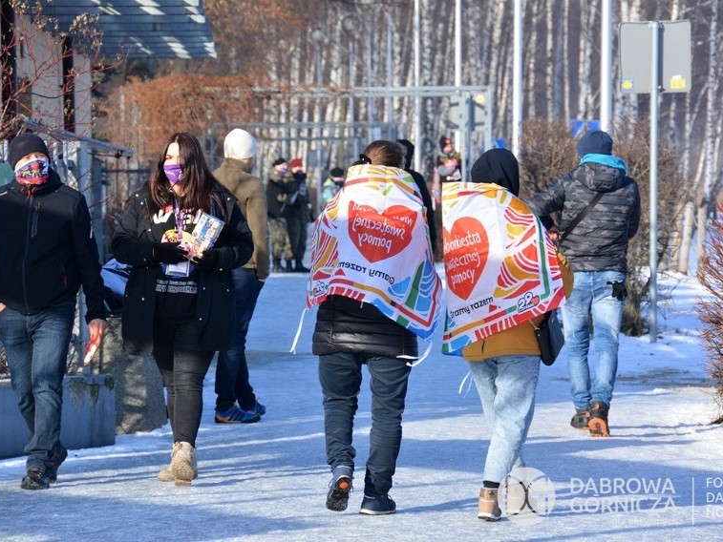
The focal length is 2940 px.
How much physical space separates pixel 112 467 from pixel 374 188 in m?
3.06

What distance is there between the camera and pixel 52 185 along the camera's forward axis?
14.1 meters

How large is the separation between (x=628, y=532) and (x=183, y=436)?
2.72 meters

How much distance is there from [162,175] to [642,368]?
35.3 feet

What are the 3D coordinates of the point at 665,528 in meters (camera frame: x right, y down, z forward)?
(1.29, 1.10, 12.51)

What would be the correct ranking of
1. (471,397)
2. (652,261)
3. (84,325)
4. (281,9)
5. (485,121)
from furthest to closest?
(281,9) > (485,121) > (652,261) > (471,397) > (84,325)

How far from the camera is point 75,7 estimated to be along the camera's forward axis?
26.2 m

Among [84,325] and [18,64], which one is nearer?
[84,325]

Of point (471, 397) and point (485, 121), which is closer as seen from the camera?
point (471, 397)

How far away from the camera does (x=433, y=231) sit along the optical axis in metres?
14.1

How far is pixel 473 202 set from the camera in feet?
43.0

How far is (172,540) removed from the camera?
11.9 metres

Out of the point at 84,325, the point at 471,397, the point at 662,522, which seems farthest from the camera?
the point at 471,397

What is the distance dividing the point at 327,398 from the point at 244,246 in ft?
4.49

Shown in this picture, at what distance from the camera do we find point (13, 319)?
14.1 meters

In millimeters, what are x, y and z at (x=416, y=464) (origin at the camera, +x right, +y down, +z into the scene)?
(292, 1020, 15476)

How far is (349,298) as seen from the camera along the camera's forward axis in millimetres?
12867

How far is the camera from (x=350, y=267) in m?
12.9

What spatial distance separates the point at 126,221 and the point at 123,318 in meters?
0.47

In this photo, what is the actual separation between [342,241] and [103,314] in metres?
1.76

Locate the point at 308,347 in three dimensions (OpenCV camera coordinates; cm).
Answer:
(-48, 70, 2691)

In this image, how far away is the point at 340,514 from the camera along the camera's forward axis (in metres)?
12.9

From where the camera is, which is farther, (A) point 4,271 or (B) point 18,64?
(B) point 18,64
